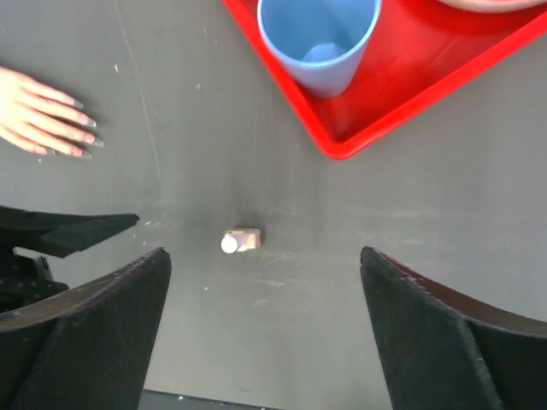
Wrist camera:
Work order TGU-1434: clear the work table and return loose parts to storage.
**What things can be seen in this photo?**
A blue cup, a red tray, part of another object in the tray, a small pale object on a grey surface, a hand, a black pointed tool or gripper, and two dark gripper jaws.

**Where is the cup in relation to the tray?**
The cup is in the tray, near one of its edges.

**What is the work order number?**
TGU-1434

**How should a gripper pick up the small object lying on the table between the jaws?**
Close the jaws gently on its opposite sides and lift it straight up, since it is small and could slip.

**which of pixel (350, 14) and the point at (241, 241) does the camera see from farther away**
the point at (241, 241)

